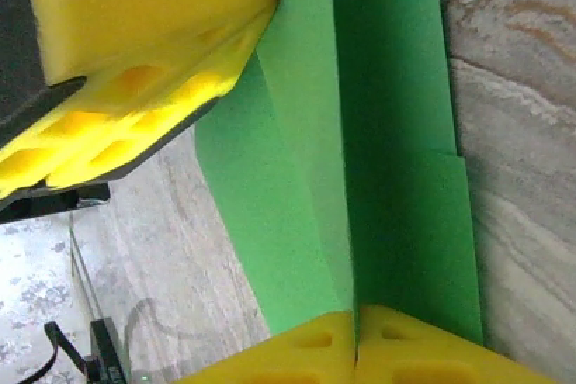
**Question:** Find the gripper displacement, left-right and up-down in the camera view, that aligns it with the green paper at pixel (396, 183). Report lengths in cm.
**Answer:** Right: 0.7 centimetres, up: 2.4 centimetres.

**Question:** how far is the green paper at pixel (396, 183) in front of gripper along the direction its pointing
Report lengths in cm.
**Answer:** ~1.1 centimetres.

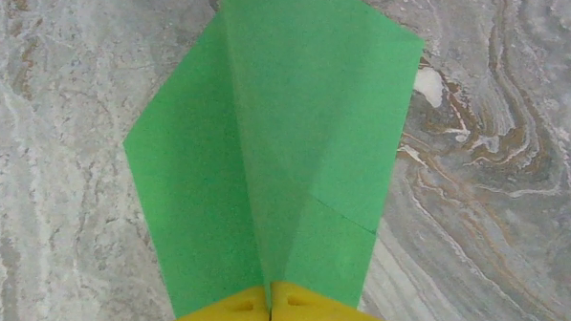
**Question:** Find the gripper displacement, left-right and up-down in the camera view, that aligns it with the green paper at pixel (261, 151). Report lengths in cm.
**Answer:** Left: 0.2 centimetres, up: 2.0 centimetres.

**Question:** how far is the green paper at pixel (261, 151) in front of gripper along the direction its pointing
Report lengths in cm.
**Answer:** ~4.8 centimetres.

